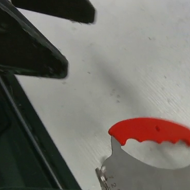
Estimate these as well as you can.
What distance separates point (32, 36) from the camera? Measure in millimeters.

97

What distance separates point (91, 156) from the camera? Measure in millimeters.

277

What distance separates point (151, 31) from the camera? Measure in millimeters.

281

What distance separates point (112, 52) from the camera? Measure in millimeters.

299

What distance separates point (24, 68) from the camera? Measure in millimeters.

110

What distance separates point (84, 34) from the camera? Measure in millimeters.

327

